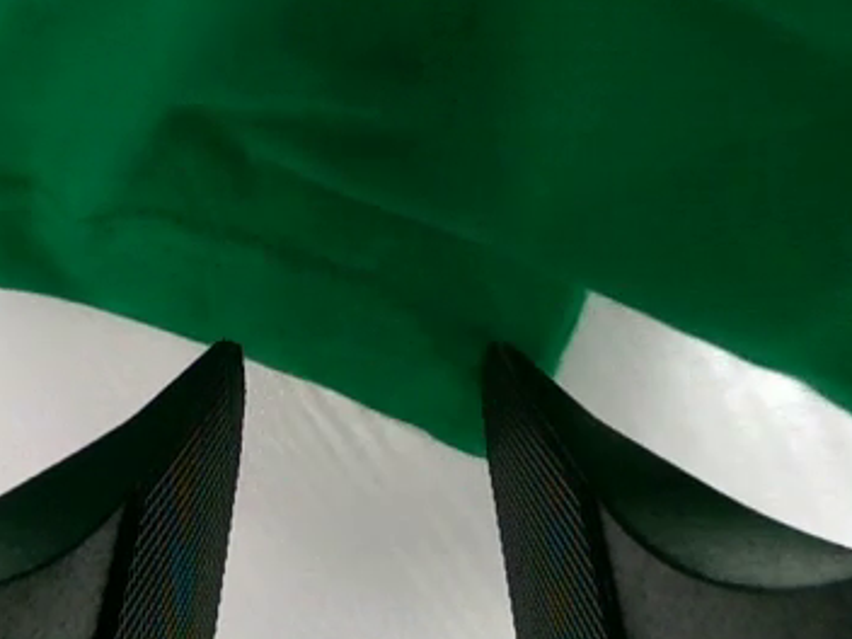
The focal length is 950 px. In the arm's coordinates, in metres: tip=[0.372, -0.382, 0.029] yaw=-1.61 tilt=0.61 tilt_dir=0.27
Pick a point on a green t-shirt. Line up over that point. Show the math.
Green t-shirt: at (340, 15)
Spot straight below the gripper: (373, 343)
Gap right in the image ≈ -0.004 m
Gap up in the image ≈ 0.053 m
Image right, in the arm's axes = (cos(yaw), sin(yaw)) = (cos(-1.61), sin(-1.61)) = (-0.039, -0.999)
Image up, in the arm's axes = (-sin(yaw), cos(yaw)) = (0.999, -0.039)
Move = gap right × image right + gap up × image up = -0.004 × (-0.039, -0.999) + 0.053 × (0.999, -0.039) = (0.053, 0.002) m
New position = tip + move = (0.372, -0.382) + (0.053, 0.002) = (0.425, -0.380) m
Length of the move = √(0.053² + 0.002²) = 0.053 m
Lined up before the move (within 0.02 m)? 0.053 ≥ 0.02, so no
